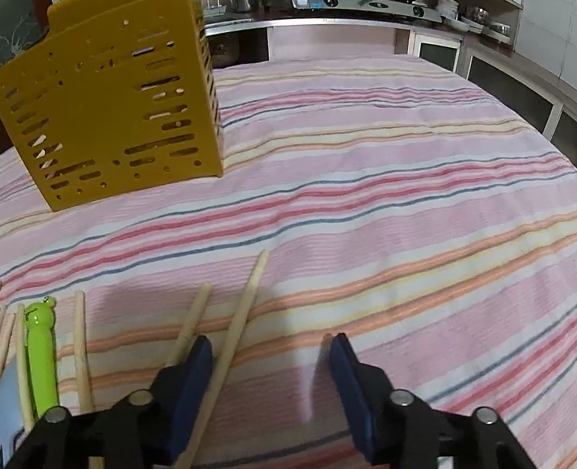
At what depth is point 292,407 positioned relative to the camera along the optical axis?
0.105 meters

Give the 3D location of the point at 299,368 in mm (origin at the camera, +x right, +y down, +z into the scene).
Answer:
(5, 55, 116)

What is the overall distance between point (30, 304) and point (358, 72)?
40.6cm

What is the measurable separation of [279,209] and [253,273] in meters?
0.046

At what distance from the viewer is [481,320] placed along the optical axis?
0.410 feet

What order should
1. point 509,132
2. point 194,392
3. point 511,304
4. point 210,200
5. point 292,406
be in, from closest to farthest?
point 194,392 → point 292,406 → point 511,304 → point 210,200 → point 509,132

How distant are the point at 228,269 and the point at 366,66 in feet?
1.149

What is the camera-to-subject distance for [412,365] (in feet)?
0.375

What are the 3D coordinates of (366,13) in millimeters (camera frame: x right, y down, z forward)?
(312, -854, 903)

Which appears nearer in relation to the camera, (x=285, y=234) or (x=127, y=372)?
(x=127, y=372)

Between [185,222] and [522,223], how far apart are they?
22.7 cm

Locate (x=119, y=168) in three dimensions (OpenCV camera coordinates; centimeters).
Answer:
(-11.8, -4.9, 18.5)

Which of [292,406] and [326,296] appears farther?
[326,296]

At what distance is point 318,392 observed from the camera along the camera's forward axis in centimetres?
10.9

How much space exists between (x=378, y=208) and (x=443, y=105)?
0.685 ft

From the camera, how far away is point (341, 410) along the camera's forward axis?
10.4 centimetres

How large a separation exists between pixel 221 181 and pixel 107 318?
0.374ft

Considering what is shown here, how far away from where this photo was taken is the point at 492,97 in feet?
1.019

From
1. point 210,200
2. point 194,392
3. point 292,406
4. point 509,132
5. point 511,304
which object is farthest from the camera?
point 509,132

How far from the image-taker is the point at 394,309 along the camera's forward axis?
133 millimetres

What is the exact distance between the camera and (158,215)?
6.90 inches

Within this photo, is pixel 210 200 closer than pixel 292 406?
No

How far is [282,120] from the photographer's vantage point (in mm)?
250
